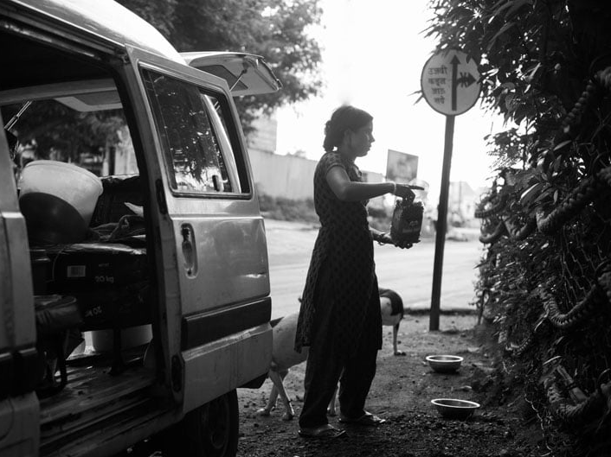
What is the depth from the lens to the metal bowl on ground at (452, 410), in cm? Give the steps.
Edges: (431, 404), (480, 407)
Actual size across the view ≈ 31.9 cm
Size in the image = √((480 - 431)² + (407 - 404)²) = 49 px
Focal length ≈ 720 px
Depth = focal length · actual size / size in the image = 720 · 31.9 / 49 = 468.7 cm
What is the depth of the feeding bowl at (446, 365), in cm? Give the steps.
Edges: (425, 359), (463, 361)
Actual size across the view ≈ 31.8 cm
Size in the image = √((463 - 425)² + (361 - 359)²) = 38 px
Depth = focal length · actual size / size in the image = 720 · 31.8 / 38 = 602.5 cm
